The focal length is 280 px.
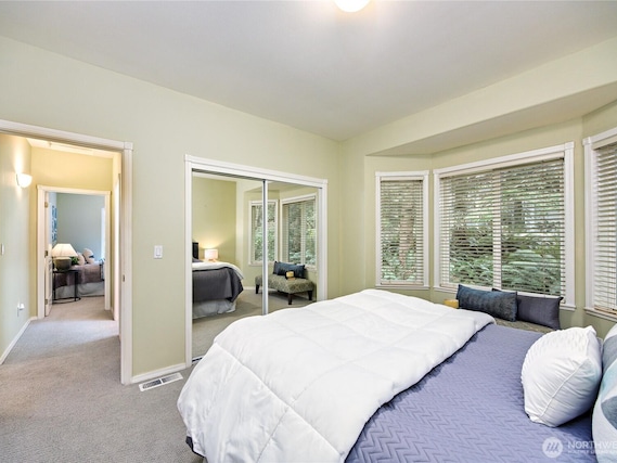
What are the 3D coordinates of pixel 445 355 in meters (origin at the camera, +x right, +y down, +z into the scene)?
(0.67, 0.61, 1.42)

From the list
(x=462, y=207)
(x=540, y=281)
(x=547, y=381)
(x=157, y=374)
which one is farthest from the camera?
(x=462, y=207)

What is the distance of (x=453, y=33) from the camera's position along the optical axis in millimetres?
1994

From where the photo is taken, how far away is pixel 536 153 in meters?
2.99

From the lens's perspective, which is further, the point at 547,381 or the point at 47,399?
the point at 47,399

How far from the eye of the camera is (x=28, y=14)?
67.3 inches

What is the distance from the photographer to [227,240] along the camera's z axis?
3399mm

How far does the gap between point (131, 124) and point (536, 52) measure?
338 centimetres

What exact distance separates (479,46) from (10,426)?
4326 millimetres

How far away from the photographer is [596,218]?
262 cm

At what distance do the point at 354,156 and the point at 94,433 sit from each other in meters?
3.95

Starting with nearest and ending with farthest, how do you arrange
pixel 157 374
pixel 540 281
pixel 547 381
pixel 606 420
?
pixel 606 420 < pixel 547 381 < pixel 157 374 < pixel 540 281

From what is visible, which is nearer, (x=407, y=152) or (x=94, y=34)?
(x=94, y=34)

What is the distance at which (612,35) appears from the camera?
6.79ft

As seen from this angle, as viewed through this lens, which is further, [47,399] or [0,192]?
[0,192]

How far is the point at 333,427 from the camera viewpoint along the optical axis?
3.02ft

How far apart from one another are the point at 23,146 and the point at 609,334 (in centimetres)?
610

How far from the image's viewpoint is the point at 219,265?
10.9ft

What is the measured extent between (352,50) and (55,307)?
6130 mm

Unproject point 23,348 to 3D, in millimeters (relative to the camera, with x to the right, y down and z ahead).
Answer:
(-3320, 1360, 3054)

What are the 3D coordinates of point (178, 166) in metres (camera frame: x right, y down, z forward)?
(-1.30, -0.65, 2.69)

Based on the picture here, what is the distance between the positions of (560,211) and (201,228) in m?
3.72

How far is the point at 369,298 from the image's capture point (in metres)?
2.28
